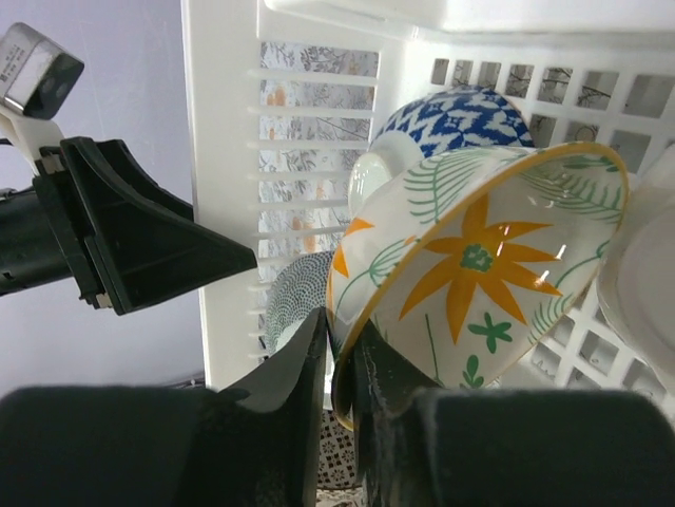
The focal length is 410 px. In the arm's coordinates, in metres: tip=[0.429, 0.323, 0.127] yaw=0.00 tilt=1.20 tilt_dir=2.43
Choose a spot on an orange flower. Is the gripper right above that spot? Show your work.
Orange flower: at (481, 259)
Where the gripper would land: (468, 287)
Offset right in the picture ≈ -0.001 m
Offset up in the picture ≈ 0.012 m
Picture right, in the arm's axes = (cos(yaw), sin(yaw)) = (cos(0.00), sin(0.00)) = (1.000, 0.000)
Picture up, in the arm's axes = (-sin(yaw), cos(yaw)) = (0.000, 1.000)
Move = offset right · picture right + offset up · picture up = -0.001 · (1.000, 0.000) + 0.012 · (0.000, 1.000) = (-0.001, 0.012) m
New position = tip + move = (0.429, 0.323) + (-0.001, 0.012) = (0.428, 0.335) m
Length of the move = √((-0.001)² + 0.012²) = 0.012 m
Lined up (within 0.02 m)? 0.012 < 0.02, so yes
